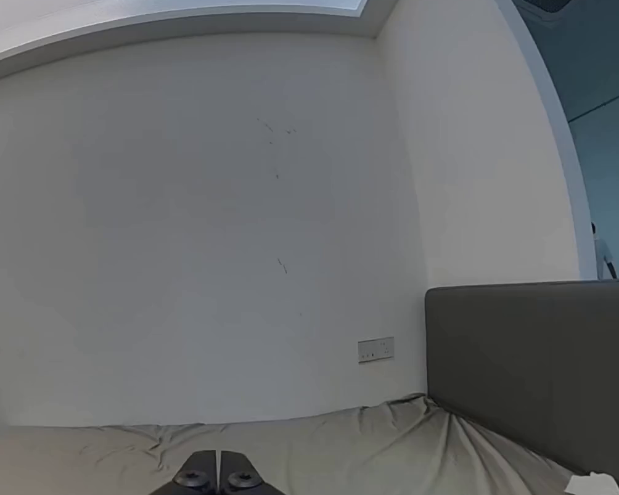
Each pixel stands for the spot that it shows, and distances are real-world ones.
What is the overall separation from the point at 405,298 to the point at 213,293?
2.798 ft

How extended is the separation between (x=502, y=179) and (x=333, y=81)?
0.960 metres

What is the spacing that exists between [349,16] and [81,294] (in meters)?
1.866

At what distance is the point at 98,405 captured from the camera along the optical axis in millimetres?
1186

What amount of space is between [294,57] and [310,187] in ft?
2.339

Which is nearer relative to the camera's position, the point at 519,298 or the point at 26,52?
the point at 519,298

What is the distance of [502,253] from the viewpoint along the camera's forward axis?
1.143 meters

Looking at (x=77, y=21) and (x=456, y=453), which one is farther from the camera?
(x=77, y=21)

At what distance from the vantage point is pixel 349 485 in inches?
31.75

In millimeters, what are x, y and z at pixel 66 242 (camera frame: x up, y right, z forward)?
(51, -1030, 1258)

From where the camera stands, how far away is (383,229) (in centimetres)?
159.6

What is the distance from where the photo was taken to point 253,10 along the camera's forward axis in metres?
1.487

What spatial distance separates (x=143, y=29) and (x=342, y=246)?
4.645ft

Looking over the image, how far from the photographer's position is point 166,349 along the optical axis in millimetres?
1297

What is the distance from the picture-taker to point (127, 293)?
4.245 ft

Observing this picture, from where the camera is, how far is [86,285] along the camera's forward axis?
4.113 feet

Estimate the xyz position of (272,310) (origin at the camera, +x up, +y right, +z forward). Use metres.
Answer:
(-0.258, -0.148, 1.426)

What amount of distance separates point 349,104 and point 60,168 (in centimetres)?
139.5

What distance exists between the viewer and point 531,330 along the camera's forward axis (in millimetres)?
915

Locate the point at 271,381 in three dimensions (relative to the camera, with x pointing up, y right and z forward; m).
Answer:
(-0.554, -0.144, 1.381)
